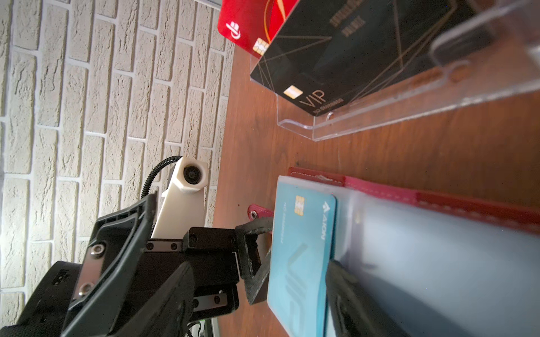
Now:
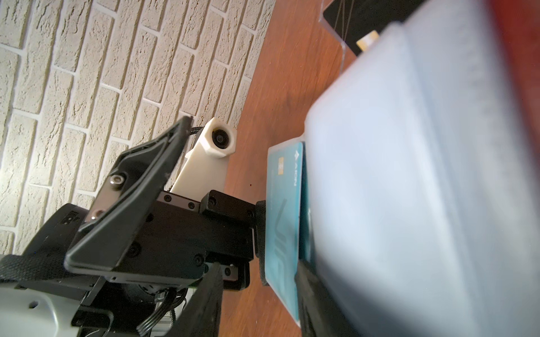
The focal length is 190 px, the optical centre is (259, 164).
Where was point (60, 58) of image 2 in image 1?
[42, 117]
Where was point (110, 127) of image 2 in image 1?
[101, 171]
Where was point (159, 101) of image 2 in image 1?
[144, 136]
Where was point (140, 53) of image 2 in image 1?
[118, 95]
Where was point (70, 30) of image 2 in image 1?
[48, 88]
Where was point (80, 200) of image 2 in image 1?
[83, 247]
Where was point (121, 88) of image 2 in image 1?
[105, 133]
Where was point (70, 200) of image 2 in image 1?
[73, 250]
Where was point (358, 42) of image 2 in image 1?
[285, 91]
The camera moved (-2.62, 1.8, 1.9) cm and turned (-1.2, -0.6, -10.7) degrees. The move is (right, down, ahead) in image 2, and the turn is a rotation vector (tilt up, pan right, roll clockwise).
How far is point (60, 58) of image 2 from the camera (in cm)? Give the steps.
Match in image 1: (42, 117)
Lens distortion: small, but non-square pixels can throw off triangulation
Estimated depth ≈ 42.2 cm
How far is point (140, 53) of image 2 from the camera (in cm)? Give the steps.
Match in image 1: (118, 95)
Lens distortion: small, but non-square pixels can throw off triangulation
Estimated depth ≈ 46.9 cm
